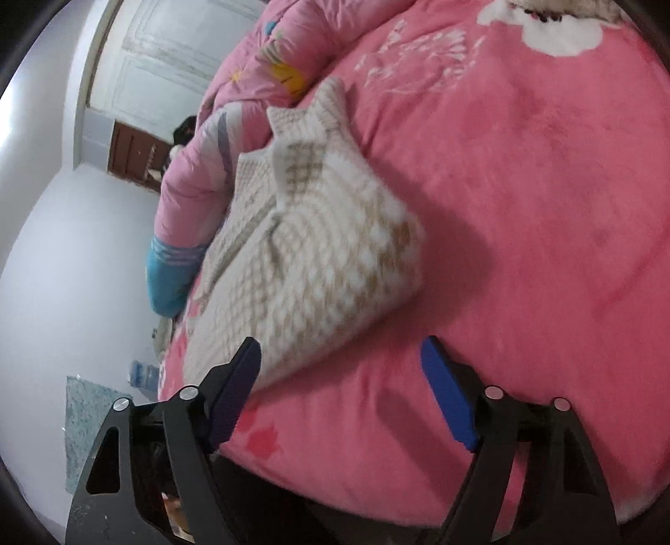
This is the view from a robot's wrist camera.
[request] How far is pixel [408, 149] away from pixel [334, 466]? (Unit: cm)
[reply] 19.5
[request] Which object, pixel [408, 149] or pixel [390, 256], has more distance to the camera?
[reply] pixel [408, 149]
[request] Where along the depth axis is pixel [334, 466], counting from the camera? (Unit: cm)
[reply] 11.1
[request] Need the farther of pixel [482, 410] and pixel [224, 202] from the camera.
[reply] pixel [224, 202]
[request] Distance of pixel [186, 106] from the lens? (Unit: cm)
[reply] 157.0
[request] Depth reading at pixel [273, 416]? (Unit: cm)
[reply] 16.9
